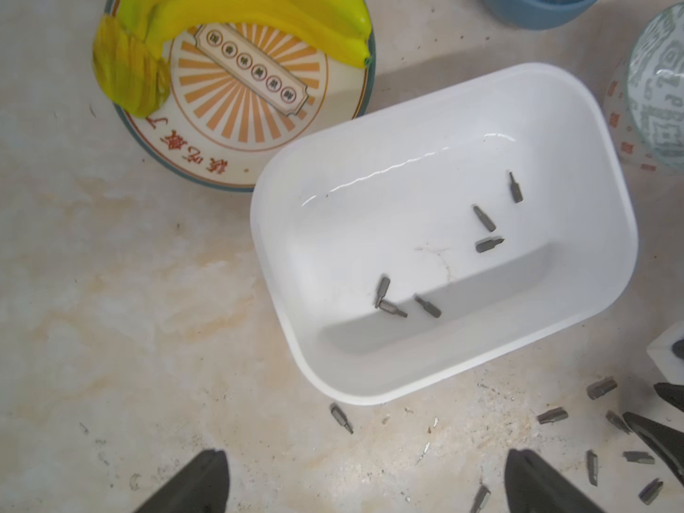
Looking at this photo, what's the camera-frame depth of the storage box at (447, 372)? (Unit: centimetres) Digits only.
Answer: 19.2
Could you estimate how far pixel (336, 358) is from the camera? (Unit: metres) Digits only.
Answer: 0.249
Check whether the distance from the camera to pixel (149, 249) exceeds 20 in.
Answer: no
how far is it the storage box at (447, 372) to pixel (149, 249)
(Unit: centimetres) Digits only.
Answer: 23.9
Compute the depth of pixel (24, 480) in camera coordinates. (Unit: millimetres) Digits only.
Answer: 240
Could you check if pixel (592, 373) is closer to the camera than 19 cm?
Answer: no
